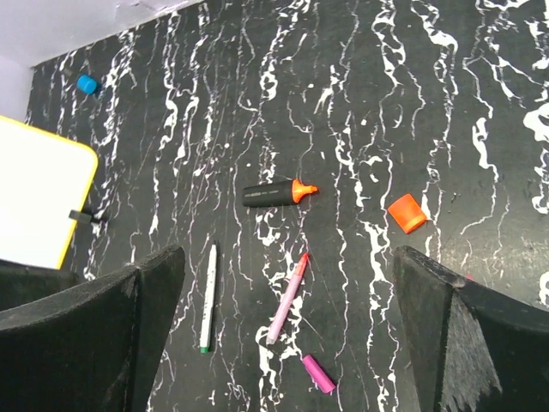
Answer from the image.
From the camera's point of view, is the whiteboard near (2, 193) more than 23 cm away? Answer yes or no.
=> yes
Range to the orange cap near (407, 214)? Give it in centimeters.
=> 35.5 cm
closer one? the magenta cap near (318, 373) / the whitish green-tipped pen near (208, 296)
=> the magenta cap
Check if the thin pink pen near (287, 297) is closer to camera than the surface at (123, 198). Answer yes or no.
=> yes
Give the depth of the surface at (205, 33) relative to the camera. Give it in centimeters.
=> 57.9 cm
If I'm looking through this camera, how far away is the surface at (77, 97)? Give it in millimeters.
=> 708 mm
